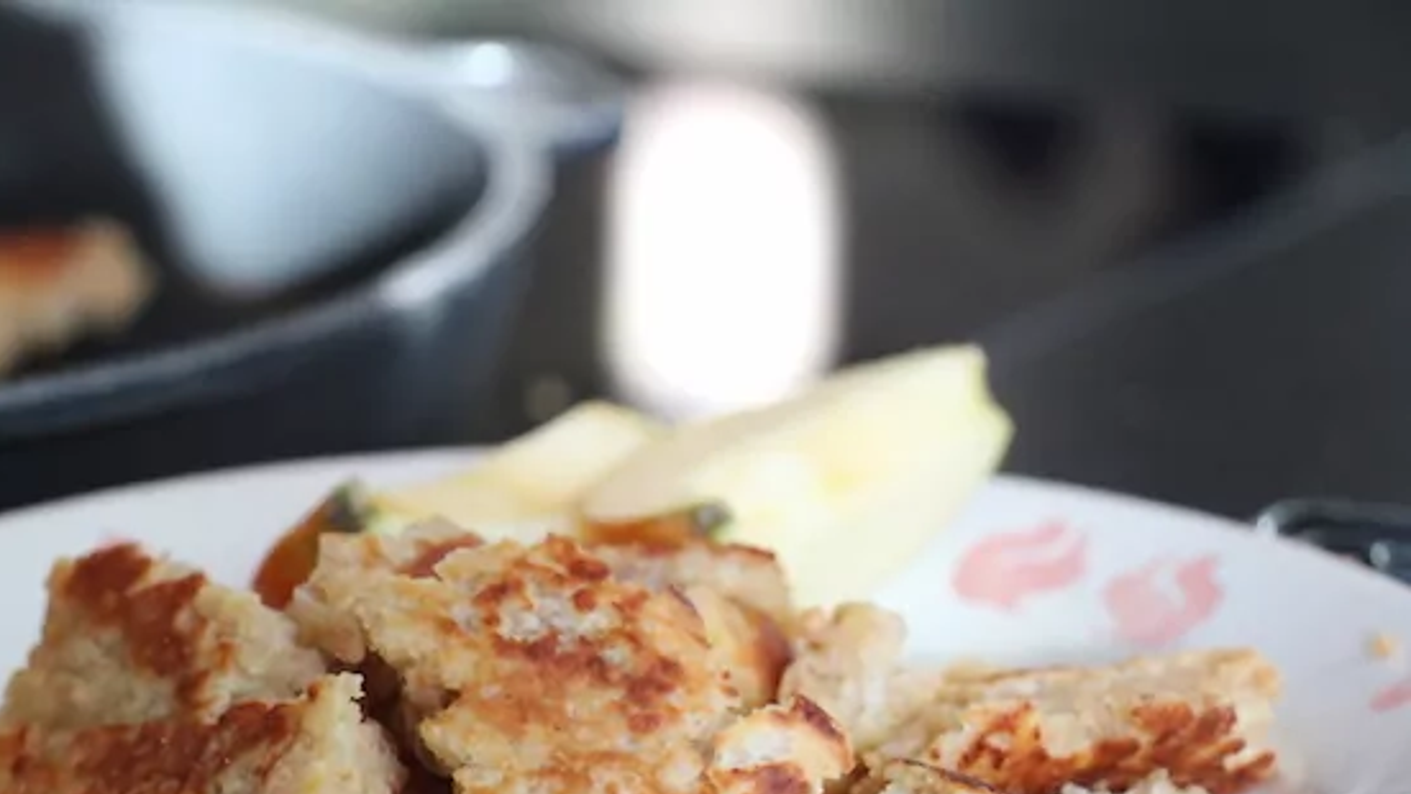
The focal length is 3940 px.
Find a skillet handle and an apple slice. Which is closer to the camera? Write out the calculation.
Skillet handle: pixel (531, 90), depth ~ 83.7 cm
Apple slice: pixel (830, 469), depth ~ 56.2 cm
Compare the depths: 56.2 < 83.7
Answer: apple slice
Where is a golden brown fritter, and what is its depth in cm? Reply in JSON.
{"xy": [587, 721], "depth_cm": 45.3}
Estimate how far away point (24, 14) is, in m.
0.83
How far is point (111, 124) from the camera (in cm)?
82.9
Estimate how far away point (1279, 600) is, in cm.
53.8
